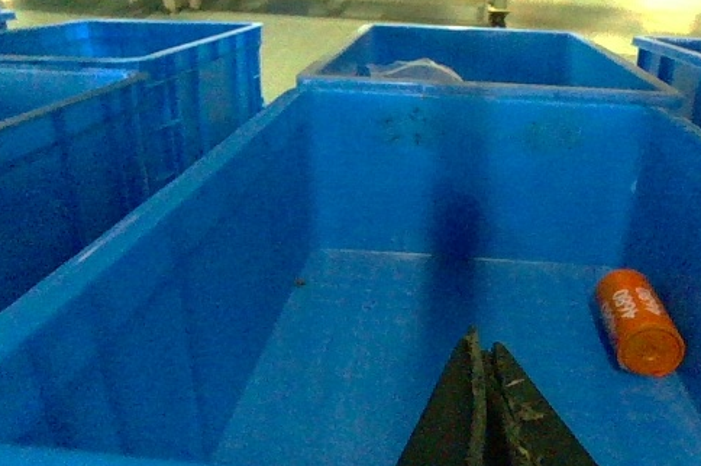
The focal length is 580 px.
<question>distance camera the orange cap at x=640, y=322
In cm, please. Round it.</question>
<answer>41 cm</answer>
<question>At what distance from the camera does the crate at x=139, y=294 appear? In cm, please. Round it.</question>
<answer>24 cm</answer>
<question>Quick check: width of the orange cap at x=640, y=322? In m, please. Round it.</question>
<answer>0.05 m</answer>
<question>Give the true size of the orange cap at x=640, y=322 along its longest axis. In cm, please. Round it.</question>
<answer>9 cm</answer>
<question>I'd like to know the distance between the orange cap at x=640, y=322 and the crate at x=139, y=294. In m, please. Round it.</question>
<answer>0.32 m</answer>
